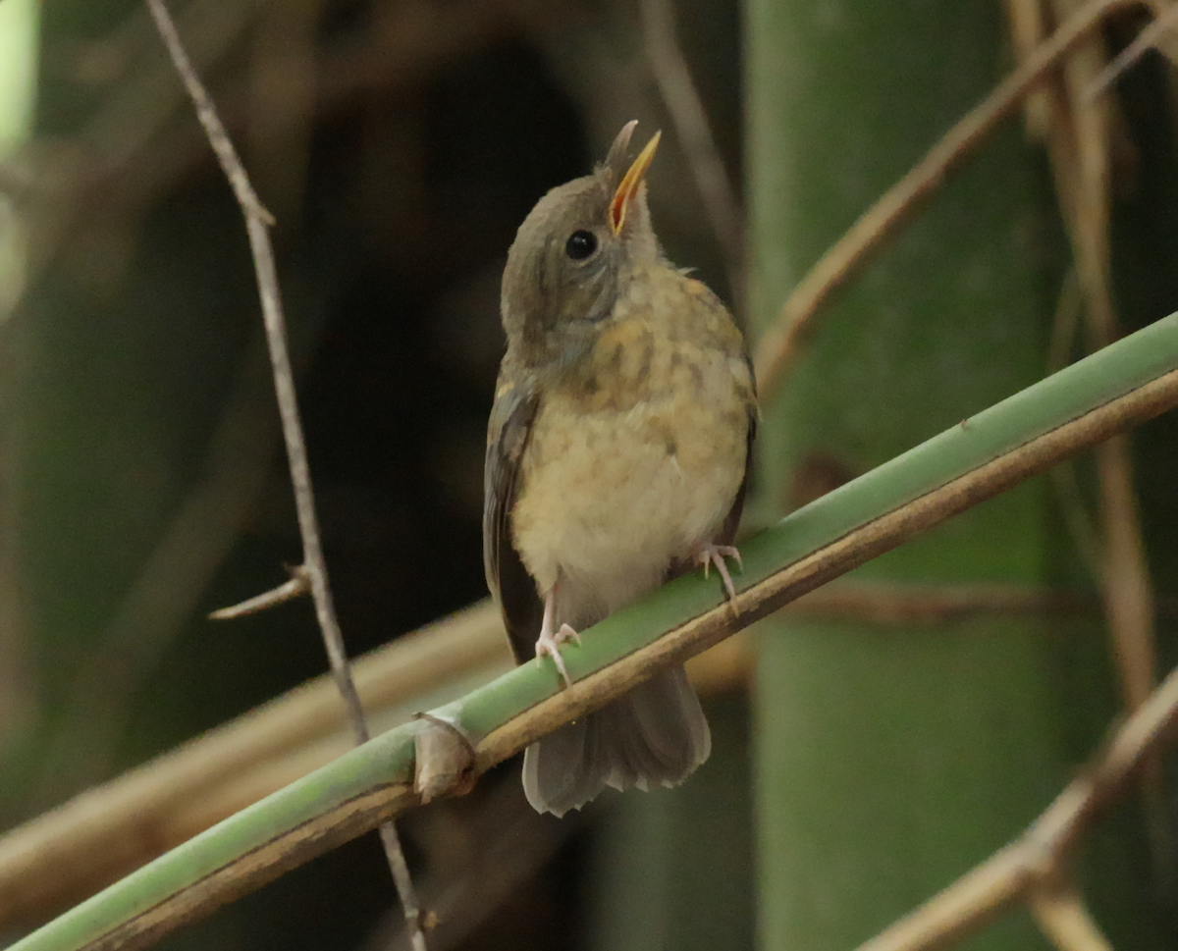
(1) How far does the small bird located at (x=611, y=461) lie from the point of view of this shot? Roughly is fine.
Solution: 42 cm.
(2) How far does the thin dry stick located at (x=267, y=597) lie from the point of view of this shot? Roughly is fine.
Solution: 35 cm.
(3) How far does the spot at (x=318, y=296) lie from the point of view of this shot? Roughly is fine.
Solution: 58 cm.
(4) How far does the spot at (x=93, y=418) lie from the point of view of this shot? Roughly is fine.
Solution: 51 cm.
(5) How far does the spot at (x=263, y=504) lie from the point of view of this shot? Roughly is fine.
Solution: 55 cm.
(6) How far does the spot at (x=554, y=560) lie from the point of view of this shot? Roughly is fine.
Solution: 45 cm.
